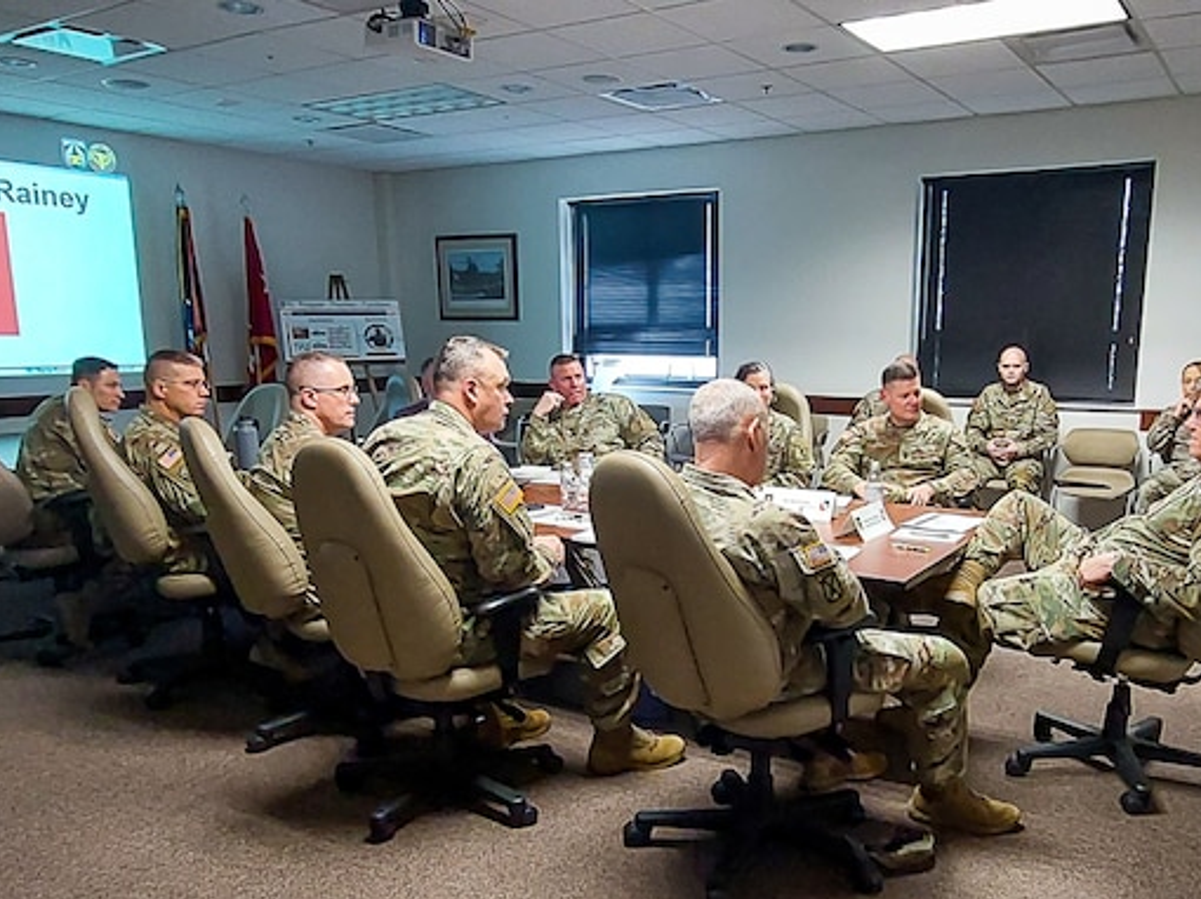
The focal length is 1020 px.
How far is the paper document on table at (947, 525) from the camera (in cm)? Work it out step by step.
Opposite edges: (905, 522), (977, 526)
Physical size ≈ 22.6 cm
Apparent size = √((977 − 905)² + (526 − 522)²) = 72 px
Depth = focal length × physical size ÷ apparent size = 1020 × 22.6 ÷ 72 = 320.2 cm
